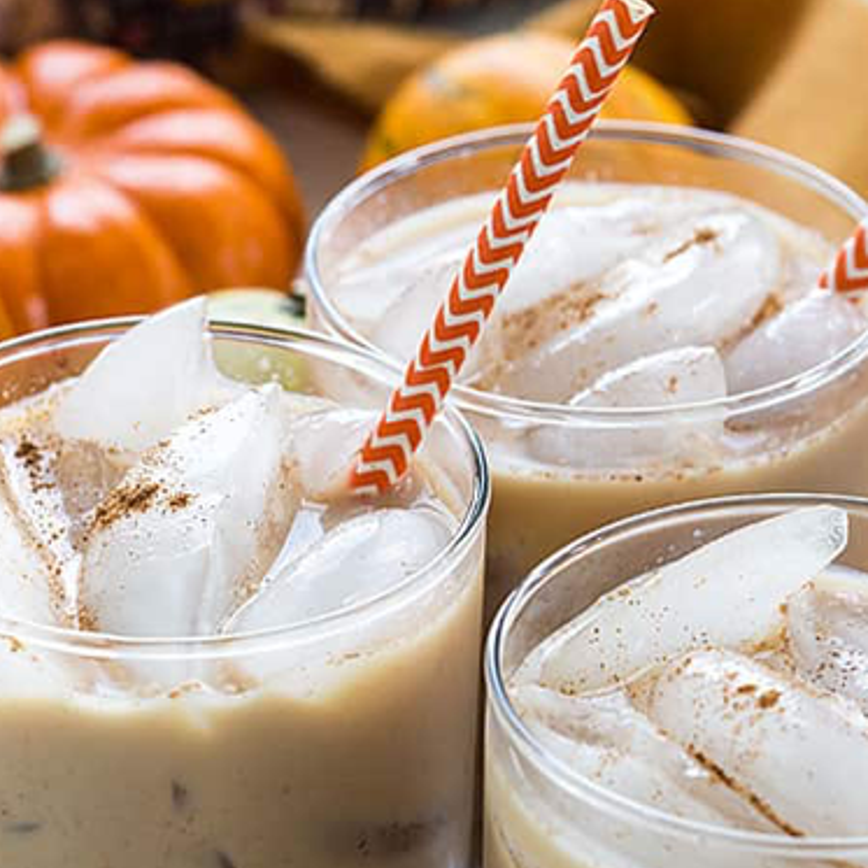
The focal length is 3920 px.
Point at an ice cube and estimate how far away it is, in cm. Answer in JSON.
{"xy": [692, 601], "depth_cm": 49.9}
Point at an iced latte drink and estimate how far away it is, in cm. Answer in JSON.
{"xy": [166, 792], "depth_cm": 49.9}
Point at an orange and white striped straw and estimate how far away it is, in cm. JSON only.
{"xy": [501, 243], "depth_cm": 51.8}
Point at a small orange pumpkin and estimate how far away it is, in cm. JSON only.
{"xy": [98, 180], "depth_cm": 76.4}
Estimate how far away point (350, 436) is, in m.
0.534
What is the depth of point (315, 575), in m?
0.510
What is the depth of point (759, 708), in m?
0.476
